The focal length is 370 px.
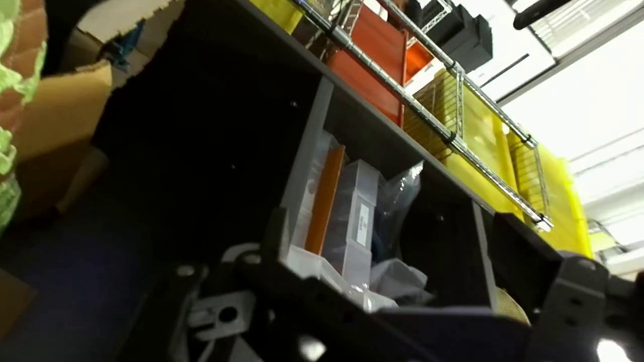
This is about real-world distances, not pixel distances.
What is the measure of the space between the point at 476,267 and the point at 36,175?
0.627 meters

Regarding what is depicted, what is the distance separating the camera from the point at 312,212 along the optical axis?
532mm

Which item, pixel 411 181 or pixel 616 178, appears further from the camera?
pixel 616 178

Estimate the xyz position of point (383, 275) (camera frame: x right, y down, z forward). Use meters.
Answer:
(0.086, 0.132, 0.516)

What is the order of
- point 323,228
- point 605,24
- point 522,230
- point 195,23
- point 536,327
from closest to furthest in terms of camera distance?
point 536,327 < point 522,230 < point 323,228 < point 195,23 < point 605,24

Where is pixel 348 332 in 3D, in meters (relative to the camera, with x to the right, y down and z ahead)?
(0.006, 0.032, 0.077)

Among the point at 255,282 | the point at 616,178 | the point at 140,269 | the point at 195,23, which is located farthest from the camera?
the point at 616,178

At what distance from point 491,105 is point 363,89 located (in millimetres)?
541

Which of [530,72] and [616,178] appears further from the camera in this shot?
[616,178]

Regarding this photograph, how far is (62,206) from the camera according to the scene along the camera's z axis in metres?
0.556

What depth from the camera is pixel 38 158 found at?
0.371 m

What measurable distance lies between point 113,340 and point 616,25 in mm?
3426

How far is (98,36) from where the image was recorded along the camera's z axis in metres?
0.331

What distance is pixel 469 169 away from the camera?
2.864 ft

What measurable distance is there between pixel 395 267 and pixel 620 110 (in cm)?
348.1

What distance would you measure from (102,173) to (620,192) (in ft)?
14.293

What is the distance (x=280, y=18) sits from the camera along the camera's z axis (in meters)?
0.724

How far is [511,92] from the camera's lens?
3065 millimetres

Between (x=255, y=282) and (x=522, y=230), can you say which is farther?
(x=522, y=230)

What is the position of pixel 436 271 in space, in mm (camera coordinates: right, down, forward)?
(211, 167, 684)

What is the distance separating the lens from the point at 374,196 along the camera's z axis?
64.0 centimetres

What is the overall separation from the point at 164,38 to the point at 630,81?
3.505 metres

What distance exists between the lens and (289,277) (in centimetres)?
10.0
